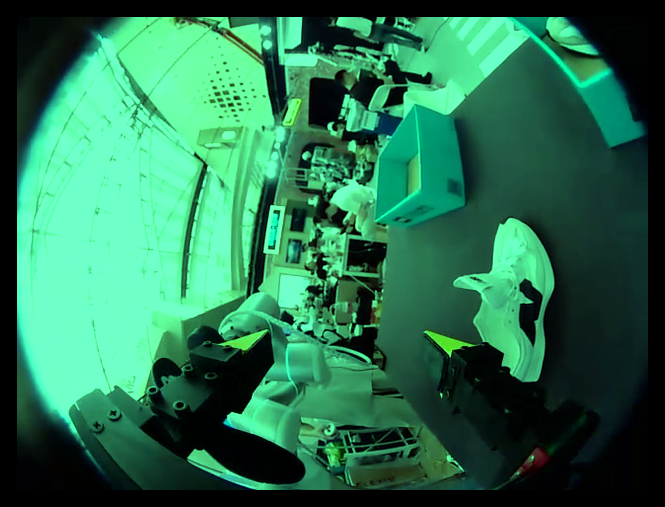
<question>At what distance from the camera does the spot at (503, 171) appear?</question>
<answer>0.32 meters or so.</answer>
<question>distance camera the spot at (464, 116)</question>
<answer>About 0.42 meters from the camera.</answer>
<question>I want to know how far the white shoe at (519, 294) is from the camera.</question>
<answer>The depth is 0.21 meters.</answer>
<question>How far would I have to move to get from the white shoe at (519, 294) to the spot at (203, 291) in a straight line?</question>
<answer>roughly 6.54 meters</answer>
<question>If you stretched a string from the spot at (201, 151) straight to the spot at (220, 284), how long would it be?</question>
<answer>roughly 4.19 meters</answer>
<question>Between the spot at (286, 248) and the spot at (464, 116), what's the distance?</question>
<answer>Estimated: 6.49 meters.</answer>
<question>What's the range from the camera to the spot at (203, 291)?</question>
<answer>Its depth is about 4.96 meters.</answer>
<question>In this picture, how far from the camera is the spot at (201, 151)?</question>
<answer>The camera is 4.38 meters from the spot at (201, 151).</answer>
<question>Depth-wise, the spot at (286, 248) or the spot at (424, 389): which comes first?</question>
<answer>The spot at (424, 389) sits closer.</answer>
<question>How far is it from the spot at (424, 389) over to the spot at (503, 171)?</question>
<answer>Approximately 0.63 meters.</answer>
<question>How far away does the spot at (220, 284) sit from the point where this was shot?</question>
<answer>Depth: 5.69 meters.</answer>
